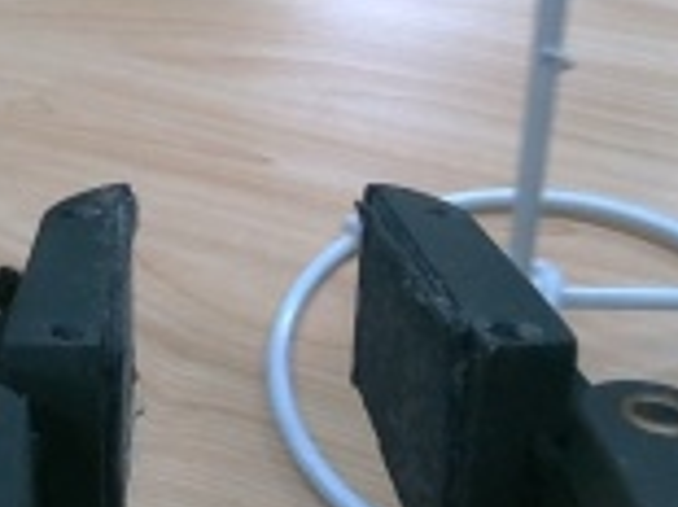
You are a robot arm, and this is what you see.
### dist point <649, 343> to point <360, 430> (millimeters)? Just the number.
79

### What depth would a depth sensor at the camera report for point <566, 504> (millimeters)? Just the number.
77

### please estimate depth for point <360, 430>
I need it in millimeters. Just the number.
235

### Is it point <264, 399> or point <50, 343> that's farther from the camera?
point <264, 399>

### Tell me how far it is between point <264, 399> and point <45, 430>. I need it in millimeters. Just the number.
170

